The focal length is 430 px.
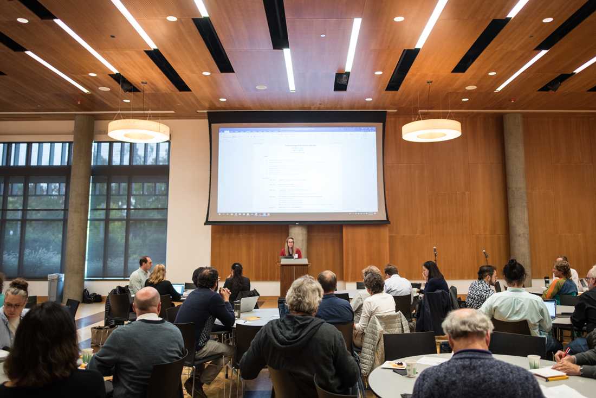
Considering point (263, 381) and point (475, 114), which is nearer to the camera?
point (263, 381)

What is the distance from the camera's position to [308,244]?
1135 centimetres

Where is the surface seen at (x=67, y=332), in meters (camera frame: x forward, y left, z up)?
(1.89, 1.02, -0.59)

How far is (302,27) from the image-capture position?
658cm

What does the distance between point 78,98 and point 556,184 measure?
40.8ft

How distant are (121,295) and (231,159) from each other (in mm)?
5180

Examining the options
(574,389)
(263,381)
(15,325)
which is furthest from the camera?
(263,381)

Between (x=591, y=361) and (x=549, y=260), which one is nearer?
(x=591, y=361)

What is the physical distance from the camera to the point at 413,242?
11250 mm

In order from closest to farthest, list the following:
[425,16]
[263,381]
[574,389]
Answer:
[574,389], [263,381], [425,16]

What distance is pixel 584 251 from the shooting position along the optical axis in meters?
11.2

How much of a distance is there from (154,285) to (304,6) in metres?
4.54

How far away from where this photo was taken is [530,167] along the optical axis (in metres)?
11.5

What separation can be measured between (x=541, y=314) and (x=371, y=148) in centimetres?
722

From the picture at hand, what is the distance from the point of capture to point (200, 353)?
13.7 feet

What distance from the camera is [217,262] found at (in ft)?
36.9

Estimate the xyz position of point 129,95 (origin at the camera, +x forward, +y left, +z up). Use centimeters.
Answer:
(988, 391, 240)

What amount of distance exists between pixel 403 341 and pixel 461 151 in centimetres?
926

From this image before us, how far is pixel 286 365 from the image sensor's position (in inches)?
101

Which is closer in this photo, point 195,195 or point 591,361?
point 591,361

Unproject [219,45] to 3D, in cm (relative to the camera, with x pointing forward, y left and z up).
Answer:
(789, 145, 284)

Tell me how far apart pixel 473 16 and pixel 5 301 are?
22.2ft

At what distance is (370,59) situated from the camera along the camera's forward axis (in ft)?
25.5
